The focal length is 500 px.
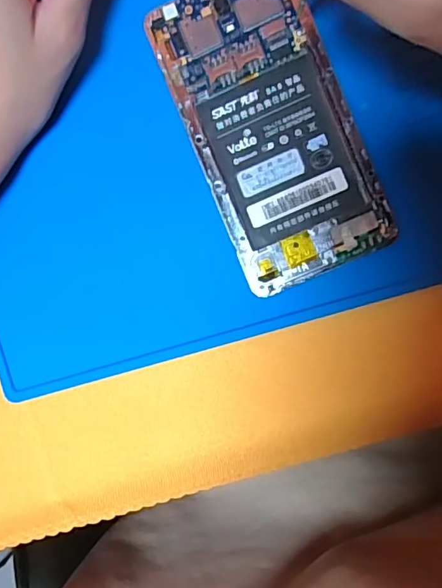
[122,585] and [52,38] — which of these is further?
[122,585]

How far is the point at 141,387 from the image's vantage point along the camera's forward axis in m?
0.25

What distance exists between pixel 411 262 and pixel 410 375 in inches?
2.10

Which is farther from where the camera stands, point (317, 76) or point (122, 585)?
point (122, 585)

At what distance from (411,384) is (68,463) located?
0.575 feet

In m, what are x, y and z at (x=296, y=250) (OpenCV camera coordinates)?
(0.035, -0.020, 0.235)

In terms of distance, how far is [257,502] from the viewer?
366mm

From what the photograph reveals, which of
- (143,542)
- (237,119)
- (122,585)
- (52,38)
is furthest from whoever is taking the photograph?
(143,542)

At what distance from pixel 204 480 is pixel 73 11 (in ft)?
0.73

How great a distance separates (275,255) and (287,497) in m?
0.21

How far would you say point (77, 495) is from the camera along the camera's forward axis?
25.3 centimetres

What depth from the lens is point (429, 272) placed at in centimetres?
23.5

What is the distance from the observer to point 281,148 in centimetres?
23.7

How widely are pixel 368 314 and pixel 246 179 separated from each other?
8.5cm

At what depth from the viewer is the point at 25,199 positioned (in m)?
0.26

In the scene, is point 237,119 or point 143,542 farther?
point 143,542

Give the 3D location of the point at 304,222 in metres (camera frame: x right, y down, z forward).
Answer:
(0.038, -0.032, 0.234)

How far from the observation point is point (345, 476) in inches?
14.22

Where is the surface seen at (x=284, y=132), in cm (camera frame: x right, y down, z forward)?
(2.9, -7.3, 23.7)

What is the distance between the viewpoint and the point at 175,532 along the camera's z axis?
0.35m

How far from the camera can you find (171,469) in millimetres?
248

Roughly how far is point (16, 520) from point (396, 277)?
230 mm

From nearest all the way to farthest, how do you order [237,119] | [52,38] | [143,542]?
[52,38] < [237,119] < [143,542]
